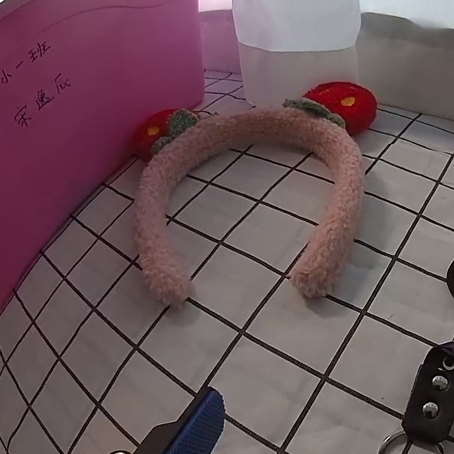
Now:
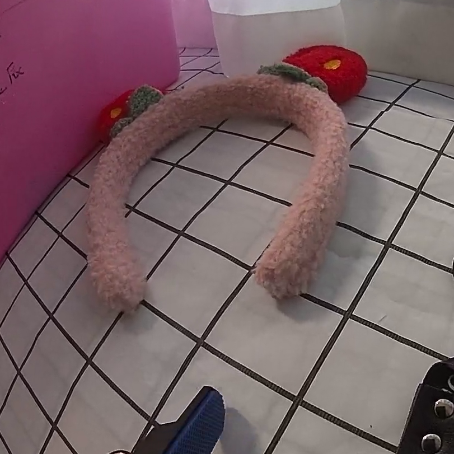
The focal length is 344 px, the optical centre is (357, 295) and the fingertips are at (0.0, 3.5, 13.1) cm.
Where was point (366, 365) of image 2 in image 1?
[378, 351]
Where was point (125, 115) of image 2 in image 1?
[164, 134]
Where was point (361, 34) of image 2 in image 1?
[372, 71]
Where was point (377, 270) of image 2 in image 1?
[386, 278]
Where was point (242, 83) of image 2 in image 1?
[270, 114]
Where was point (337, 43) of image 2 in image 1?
[351, 80]
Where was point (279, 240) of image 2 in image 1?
[311, 252]
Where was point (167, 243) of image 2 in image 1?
[207, 251]
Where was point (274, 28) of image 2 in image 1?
[297, 65]
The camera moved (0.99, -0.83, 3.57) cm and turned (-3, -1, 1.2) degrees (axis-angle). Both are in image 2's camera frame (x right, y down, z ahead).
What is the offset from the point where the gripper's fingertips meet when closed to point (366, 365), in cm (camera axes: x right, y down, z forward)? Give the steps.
Match in image 1: (378, 351)
Lens distortion: small
Without the rotation = (378, 351) rotated by (3, 1, -1.2) degrees = (385, 332)
Parallax in y = 332 - 365 = -33 px
Pixels from centre = 332 - 295 = 37 px
Depth = (focal length * move down - pixels from centre * move ahead) / parallax = (344 * (-0.83) - 37 * 3.57) / (-33) = (-285.52 - 132.09) / (-33) = -417.61 / (-33) = 12.7 cm
Right of the camera = (x - centre x) * depth / focal length = (366 - 357) * 12.7 / 344 = 0.3 cm
Down from the camera = (y - centre y) * depth / focal length = (365 - 295) * 12.7 / 344 = 2.6 cm
Offset = (right, down, depth) - fingertips = (0.3, 2.6, 12.7) - (0.0, 3.5, 13.1) = (0.3, -0.9, -0.4) cm
If I closed now, would that point be between the fingertips? yes
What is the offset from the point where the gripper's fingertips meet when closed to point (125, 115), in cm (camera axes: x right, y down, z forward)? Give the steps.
Match in image 1: (164, 134)
Lens distortion: too large to triangulate
Depth by eye: about 15.9 cm
Right of the camera: about -14.8 cm
Down from the camera: about -11.5 cm
Offset = (right, down, depth) - fingertips = (-14.8, -11.5, 15.9) - (0.0, 3.5, 13.1) = (-14.8, -15.0, 2.8) cm
If I closed now, would that point be between the fingertips? no
